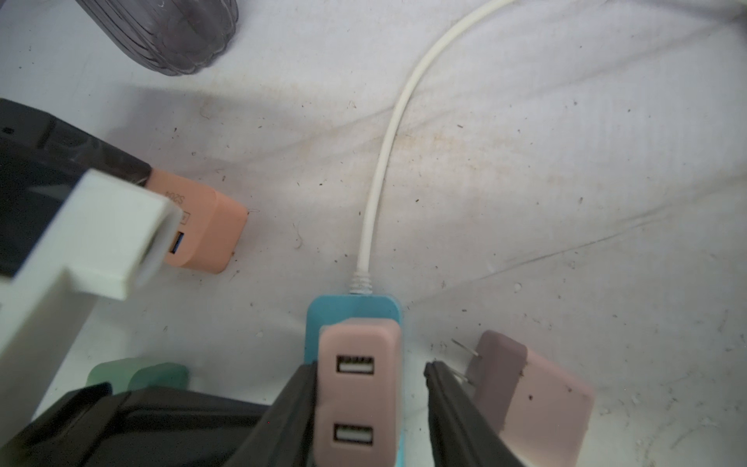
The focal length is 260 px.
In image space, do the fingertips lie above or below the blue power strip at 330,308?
Below

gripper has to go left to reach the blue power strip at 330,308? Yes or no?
Yes

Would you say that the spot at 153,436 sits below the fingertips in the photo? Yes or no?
Yes

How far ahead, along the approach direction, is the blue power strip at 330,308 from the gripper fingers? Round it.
0.04 meters

